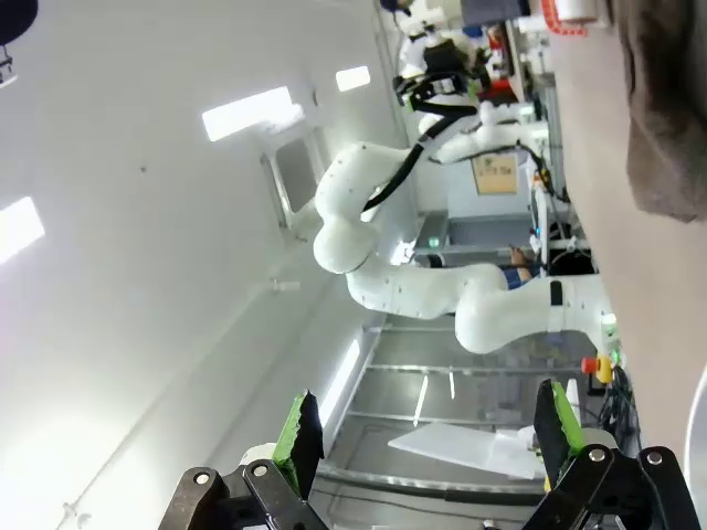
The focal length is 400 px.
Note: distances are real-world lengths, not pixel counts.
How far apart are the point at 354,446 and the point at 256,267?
5.716ft

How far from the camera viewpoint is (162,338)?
6.232 feet

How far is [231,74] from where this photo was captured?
92.60 inches

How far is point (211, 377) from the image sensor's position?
85.46 inches

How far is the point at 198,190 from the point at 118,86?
0.75 meters

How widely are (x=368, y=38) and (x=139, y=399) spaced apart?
15.620 ft

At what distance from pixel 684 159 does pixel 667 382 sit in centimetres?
19.1

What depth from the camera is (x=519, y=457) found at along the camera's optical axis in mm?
903

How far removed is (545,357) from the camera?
3454mm

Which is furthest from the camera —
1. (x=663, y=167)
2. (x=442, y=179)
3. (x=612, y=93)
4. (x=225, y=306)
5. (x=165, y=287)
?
(x=442, y=179)

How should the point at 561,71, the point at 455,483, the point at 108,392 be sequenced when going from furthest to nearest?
the point at 455,483
the point at 108,392
the point at 561,71

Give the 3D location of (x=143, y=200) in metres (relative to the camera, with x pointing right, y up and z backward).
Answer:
(-1.010, 0.378, -1.794)

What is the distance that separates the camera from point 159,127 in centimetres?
186.6

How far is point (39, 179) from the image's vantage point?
127.2 cm

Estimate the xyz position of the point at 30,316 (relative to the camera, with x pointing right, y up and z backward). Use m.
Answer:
(-1.260, -0.157, -1.245)

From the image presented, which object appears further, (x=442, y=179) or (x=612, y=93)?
(x=442, y=179)

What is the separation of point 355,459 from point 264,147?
100.49 inches

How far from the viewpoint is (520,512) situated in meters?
2.46

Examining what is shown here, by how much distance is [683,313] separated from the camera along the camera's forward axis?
22.2 cm

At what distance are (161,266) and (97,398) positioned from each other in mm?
737

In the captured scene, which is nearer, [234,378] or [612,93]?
[612,93]

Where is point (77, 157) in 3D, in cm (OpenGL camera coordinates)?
(-118.3, 52.5, -143.9)
